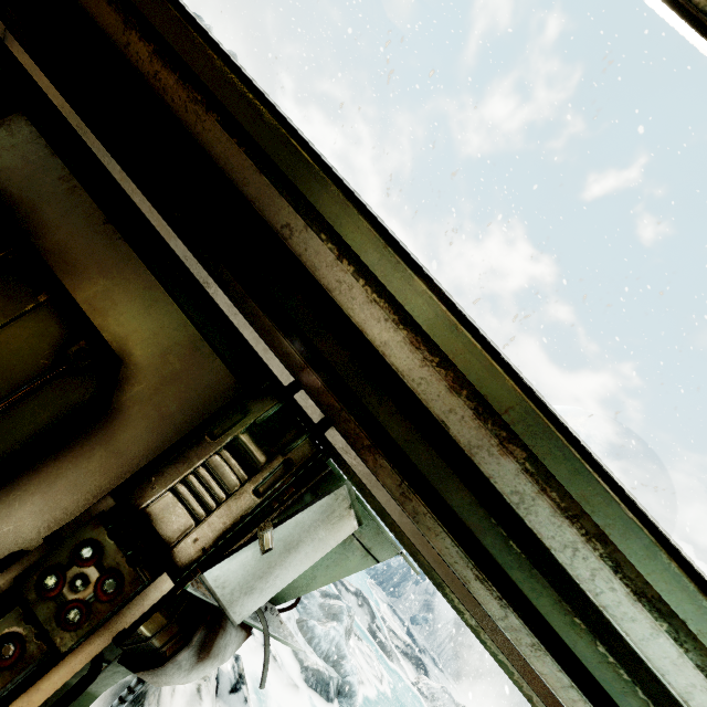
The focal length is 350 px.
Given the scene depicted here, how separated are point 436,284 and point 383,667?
2348cm

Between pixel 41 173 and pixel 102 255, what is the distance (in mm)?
395

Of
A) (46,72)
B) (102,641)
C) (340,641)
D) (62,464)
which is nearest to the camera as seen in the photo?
(102,641)

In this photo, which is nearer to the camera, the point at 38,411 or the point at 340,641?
the point at 38,411

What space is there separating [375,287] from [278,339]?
372 mm

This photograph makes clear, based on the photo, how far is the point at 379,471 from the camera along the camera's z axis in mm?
1079

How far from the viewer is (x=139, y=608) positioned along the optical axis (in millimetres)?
841

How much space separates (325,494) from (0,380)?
3.78 feet

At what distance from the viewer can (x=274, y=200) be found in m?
1.00

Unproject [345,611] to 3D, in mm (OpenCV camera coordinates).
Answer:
(-297, 9258, 12688)

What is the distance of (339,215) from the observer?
921mm

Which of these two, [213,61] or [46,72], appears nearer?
[213,61]

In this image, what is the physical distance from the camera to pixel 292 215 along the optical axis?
984mm

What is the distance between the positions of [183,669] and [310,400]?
1.17 metres

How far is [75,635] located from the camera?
787 millimetres

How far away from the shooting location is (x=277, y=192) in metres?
0.98

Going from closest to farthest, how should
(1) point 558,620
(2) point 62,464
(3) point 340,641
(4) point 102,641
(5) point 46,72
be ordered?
1. (4) point 102,641
2. (1) point 558,620
3. (2) point 62,464
4. (5) point 46,72
5. (3) point 340,641

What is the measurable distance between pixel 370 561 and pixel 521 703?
48344mm

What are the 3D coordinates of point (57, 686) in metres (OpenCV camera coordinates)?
(-0.66, 0.74, 0.78)

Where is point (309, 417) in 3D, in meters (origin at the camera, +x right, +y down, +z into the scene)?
(-0.14, 0.21, 1.15)

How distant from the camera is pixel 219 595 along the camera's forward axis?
4.25ft

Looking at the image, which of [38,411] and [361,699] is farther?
[361,699]

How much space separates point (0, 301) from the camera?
1.17m
